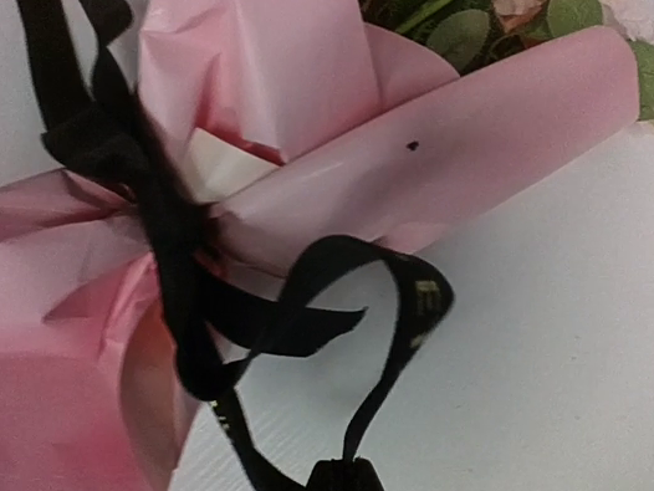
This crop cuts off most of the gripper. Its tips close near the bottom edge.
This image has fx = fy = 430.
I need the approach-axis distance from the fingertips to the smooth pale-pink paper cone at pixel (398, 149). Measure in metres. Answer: About 0.065m, forward only.
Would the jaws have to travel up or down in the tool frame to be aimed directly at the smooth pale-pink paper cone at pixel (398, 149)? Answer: Shift up.
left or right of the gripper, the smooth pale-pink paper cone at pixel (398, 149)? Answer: Going by the photo, right.
